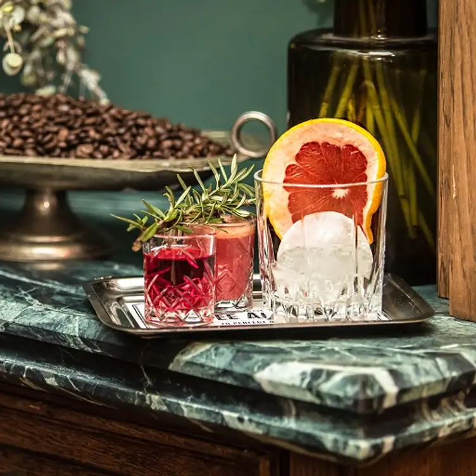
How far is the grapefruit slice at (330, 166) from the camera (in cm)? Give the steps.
Edge pixels: (368, 132), (368, 243)
Physical span: about 7.6 cm
Apparent span = 243 - 132 = 111 px
Focal length: about 2040 px
Distance = focal length * physical span / apparent span = 2040 * 7.6 / 111 = 139.7 cm
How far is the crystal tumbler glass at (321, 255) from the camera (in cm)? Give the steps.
Edge pixels: (318, 185), (318, 321)
Physical span: about 9.2 cm
Apparent span = 321 - 185 = 136 px
Distance = focal length * physical span / apparent span = 2040 * 9.2 / 136 = 138.0 cm
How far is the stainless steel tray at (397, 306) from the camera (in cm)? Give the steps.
Edge pixels: (93, 308), (429, 303)
Physical span: about 23.3 cm
Apparent span = sqrt((429 - 93)^2 + (308 - 303)^2) = 336 px
Distance = focal length * physical span / apparent span = 2040 * 23.3 / 336 = 141.5 cm
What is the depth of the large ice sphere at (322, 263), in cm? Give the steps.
Edge pixels: (272, 268), (372, 268)
Physical span: about 6.7 cm
Apparent span = 372 - 272 = 100 px
Distance = focal length * physical span / apparent span = 2040 * 6.7 / 100 = 136.7 cm
